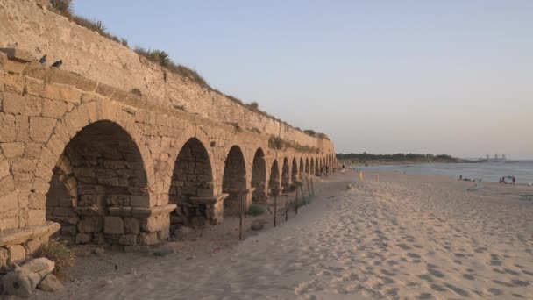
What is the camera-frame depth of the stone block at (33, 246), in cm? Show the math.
Opposite edges: (25, 249), (45, 241)
Physical size across the view ≈ 24.9 cm
Apparent size = √((45 - 25)² + (249 - 241)²) = 22 px
Focal length ≈ 370 px
Distance = focal length · physical size / apparent size = 370 · 24.9 / 22 = 418.8 cm
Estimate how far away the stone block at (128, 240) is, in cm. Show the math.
Opposite edges: (118, 239), (136, 239)
Physical size across the view ≈ 32.4 cm
Apparent size = 136 - 118 = 18 px
Distance = focal length · physical size / apparent size = 370 · 32.4 / 18 = 666.0 cm
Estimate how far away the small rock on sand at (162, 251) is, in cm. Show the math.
Opposite edges: (152, 254), (173, 247)
Physical size across the view ≈ 39.8 cm
Apparent size = √((173 - 152)² + (254 - 247)²) = 22 px
Distance = focal length · physical size / apparent size = 370 · 39.8 / 22 = 669.4 cm
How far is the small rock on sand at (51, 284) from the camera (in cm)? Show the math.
Opposite edges: (36, 286), (63, 286)
Physical size across the view ≈ 31.6 cm
Apparent size = 63 - 36 = 27 px
Distance = focal length · physical size / apparent size = 370 · 31.6 / 27 = 433.0 cm
